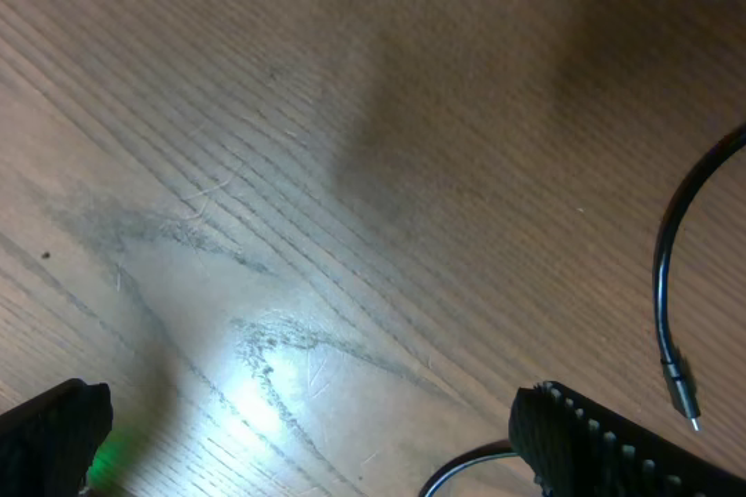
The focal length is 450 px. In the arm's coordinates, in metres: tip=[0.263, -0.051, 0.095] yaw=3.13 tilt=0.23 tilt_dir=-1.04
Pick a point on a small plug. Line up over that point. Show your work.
Small plug: at (676, 370)
Going straight down, the gripper lands at: (338, 263)
Gap right in the picture ≈ 0.144 m
Gap up in the picture ≈ -0.039 m
Picture right, in the arm's axes = (cos(yaw), sin(yaw)) = (cos(3.13), sin(3.13)) = (-1.000, 0.012)
Picture up, in the arm's axes = (-sin(yaw), cos(yaw)) = (-0.012, -1.000)
Move = gap right × picture right + gap up × picture up = 0.144 × (-1.000, 0.012) + (-0.039) × (-0.012, -1.000) = (-0.144, 0.041) m
Goal = tip + move = (0.263, -0.051) + (-0.144, 0.041) = (0.119, -0.010) m
Distance to move = √((-0.144)² + 0.041²) = 0.150 m
Lined up to begin with (within 0.02 m)? 0.150 ≥ 0.02, so no
